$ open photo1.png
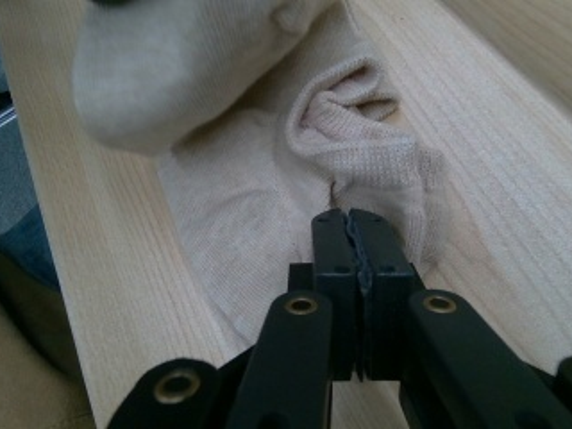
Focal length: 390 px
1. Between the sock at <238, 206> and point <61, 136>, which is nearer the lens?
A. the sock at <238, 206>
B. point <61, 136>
A
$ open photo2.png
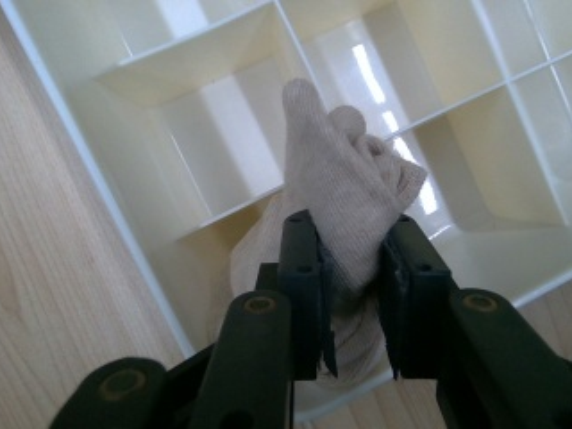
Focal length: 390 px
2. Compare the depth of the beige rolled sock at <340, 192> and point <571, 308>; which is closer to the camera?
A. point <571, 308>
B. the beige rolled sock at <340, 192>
B
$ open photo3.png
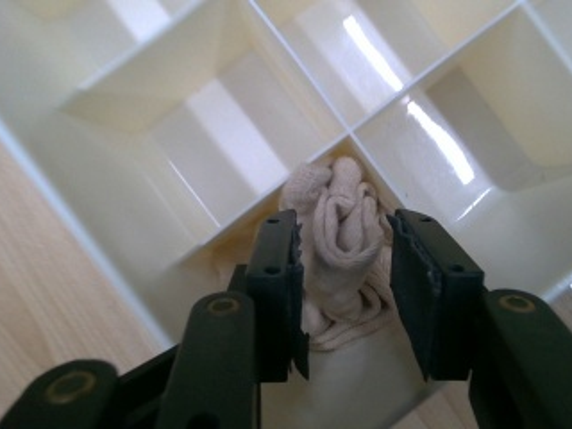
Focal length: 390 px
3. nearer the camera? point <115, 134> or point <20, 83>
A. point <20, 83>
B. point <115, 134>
A
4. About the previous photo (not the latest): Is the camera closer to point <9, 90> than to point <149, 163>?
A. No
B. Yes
A
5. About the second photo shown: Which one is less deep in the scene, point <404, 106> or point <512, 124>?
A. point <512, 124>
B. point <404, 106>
A
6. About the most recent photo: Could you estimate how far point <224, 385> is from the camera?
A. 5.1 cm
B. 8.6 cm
A
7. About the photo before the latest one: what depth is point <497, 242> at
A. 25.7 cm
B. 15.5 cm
B
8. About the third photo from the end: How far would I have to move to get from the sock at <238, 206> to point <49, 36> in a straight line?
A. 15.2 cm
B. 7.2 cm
A
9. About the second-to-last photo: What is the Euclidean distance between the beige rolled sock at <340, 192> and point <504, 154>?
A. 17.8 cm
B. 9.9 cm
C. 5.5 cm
B
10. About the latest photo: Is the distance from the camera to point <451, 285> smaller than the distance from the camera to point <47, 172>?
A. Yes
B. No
A
